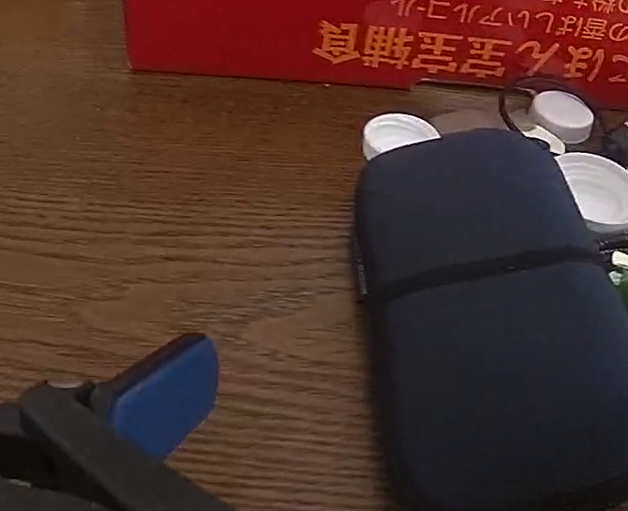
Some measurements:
**Question:** For this image, determine the depth of pixel x=503, y=390.
Options: 4.6 centimeters | 8.7 centimeters | 2.4 centimeters | 16.4 centimeters
**Answer:** 16.4 centimeters

**Question:** Compute the depth of pixel x=495, y=359 in camera coordinates.
Options: 12.0 centimeters | 17.1 centimeters
**Answer:** 17.1 centimeters

**Question:** distance camera pixel x=494, y=373
Options: 16.9 centimeters | 8.0 centimeters
**Answer:** 16.9 centimeters

**Question:** Could you tell me how far apart pixel x=276, y=472 and pixel x=495, y=359 really are?
Options: 14.0 centimeters | 3.0 centimeters | 6.5 centimeters
**Answer:** 6.5 centimeters

**Question:** By what amount is pixel x=276, y=472 deeper than pixel x=92, y=439?
Options: 32.1 centimeters | 9.7 centimeters | 21.5 centimeters | 14.4 centimeters
**Answer:** 9.7 centimeters

**Question:** Not the pixel distance, the real one: how far is pixel x=246, y=276 from pixel x=503, y=390?
Options: 19.8 centimeters | 40.6 centimeters | 9.7 centimeters | 83.0 centimeters
**Answer:** 9.7 centimeters

**Question:** Camera-to-pixel x=246, y=276 range?
Options: 47.6 centimeters | 22.9 centimeters
**Answer:** 22.9 centimeters

